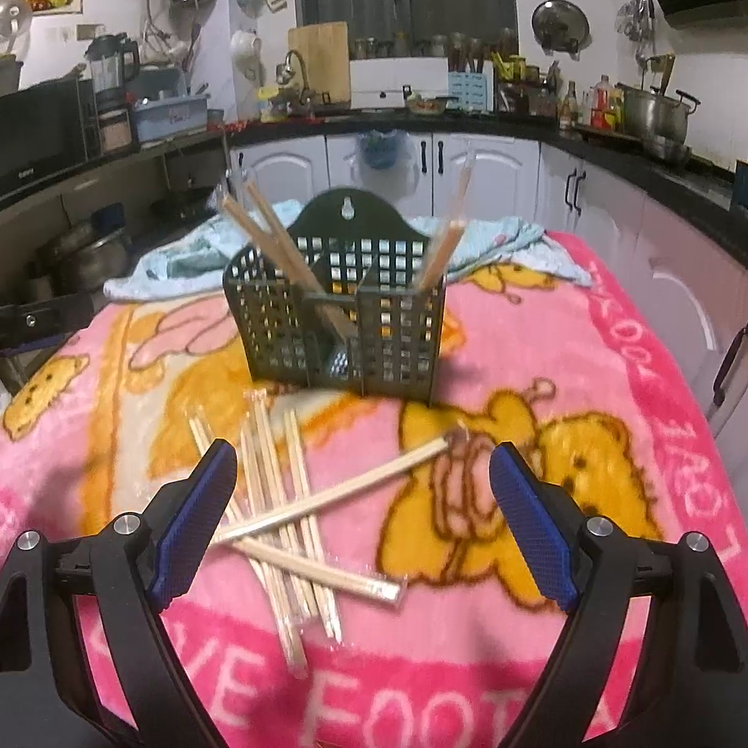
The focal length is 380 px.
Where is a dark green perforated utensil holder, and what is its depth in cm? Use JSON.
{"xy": [361, 250], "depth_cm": 32.6}
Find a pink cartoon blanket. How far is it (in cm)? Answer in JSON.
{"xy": [554, 368], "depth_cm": 34.0}
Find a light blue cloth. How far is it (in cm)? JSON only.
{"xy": [185, 266], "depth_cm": 55.5}
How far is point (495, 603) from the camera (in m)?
0.177
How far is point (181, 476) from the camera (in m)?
0.265
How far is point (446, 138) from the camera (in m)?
1.229
